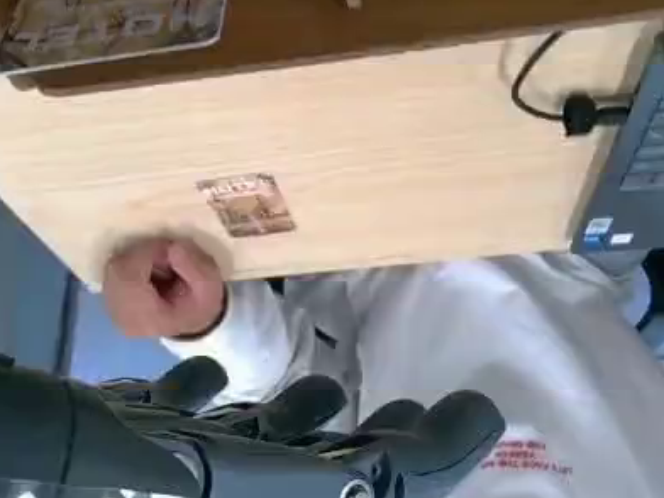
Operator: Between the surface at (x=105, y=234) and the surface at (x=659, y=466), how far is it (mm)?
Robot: 667 mm.
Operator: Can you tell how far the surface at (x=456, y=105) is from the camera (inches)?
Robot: 17.7 in.
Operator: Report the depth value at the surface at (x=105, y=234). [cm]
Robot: 56.8 cm.
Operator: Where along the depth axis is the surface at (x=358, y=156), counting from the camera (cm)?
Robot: 49.3 cm.
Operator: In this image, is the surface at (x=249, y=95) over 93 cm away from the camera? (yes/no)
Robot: No.
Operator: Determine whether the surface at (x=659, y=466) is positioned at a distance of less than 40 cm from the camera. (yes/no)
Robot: No.
